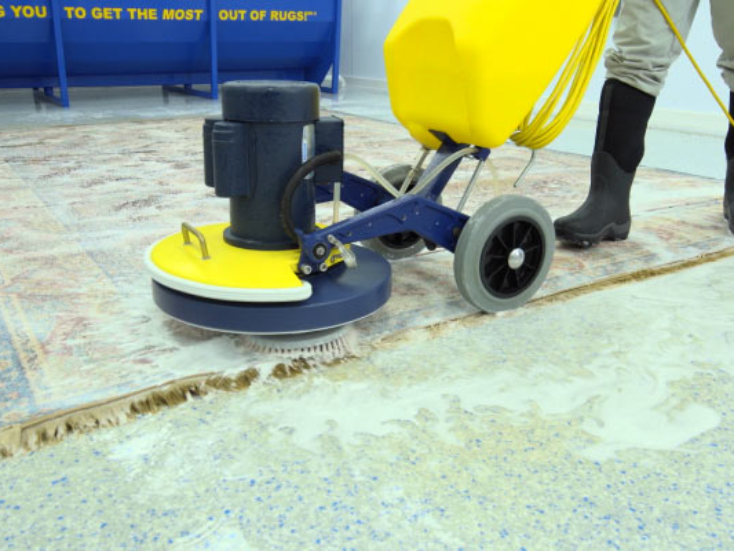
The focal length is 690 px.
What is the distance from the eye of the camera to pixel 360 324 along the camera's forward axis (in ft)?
3.46

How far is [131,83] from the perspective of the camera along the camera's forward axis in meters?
4.45

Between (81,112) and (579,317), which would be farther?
(81,112)

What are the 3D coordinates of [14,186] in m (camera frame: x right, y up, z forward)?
(-0.98, 0.25, 1.91)

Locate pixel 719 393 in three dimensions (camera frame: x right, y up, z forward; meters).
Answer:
(0.46, -0.15, 0.89)

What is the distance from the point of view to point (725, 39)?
1.53m

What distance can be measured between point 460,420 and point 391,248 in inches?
22.0

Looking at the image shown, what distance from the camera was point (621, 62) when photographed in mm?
1418

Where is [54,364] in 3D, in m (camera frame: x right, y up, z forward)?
(-0.41, -0.12, 0.90)

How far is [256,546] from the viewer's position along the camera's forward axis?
61 cm

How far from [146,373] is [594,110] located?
3.88m

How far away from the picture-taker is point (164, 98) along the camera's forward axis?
4.71m

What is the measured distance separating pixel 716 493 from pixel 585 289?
577mm

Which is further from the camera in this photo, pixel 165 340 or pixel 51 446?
pixel 165 340

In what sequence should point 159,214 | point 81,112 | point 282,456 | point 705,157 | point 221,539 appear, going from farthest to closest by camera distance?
point 81,112, point 705,157, point 159,214, point 282,456, point 221,539

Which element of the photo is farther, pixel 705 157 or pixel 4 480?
pixel 705 157

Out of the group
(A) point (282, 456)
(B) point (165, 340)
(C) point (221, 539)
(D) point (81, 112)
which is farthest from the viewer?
(D) point (81, 112)

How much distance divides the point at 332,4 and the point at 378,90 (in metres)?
1.10

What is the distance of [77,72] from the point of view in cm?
428

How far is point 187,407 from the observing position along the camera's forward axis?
2.71 ft

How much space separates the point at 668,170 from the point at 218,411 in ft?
6.74

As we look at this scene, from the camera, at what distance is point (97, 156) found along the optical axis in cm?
240

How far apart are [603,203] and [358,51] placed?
16.4 ft
